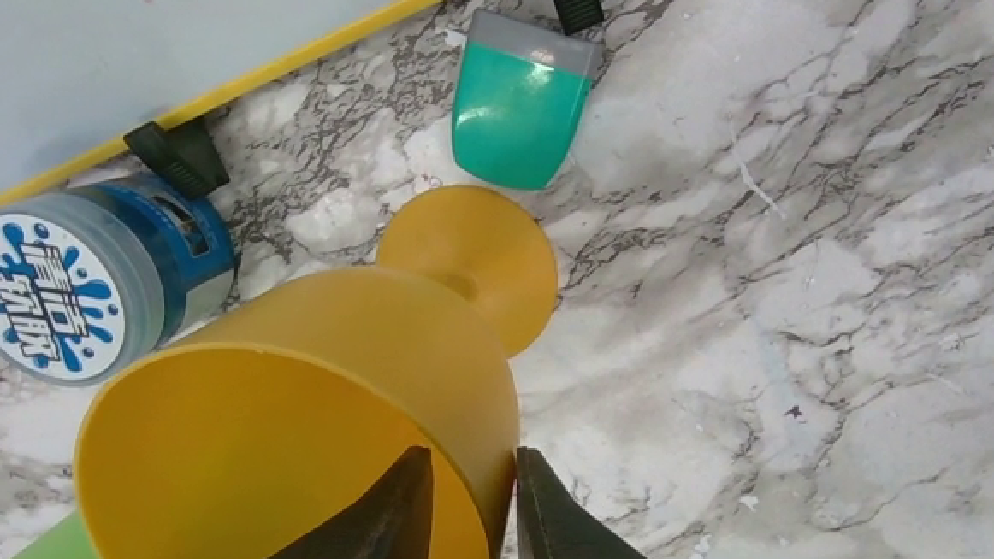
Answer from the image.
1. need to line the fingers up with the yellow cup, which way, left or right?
left
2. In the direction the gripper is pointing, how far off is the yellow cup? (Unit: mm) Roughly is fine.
14
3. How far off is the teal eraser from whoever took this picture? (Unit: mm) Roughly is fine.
217
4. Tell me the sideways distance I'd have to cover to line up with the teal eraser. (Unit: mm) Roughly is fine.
right by 13
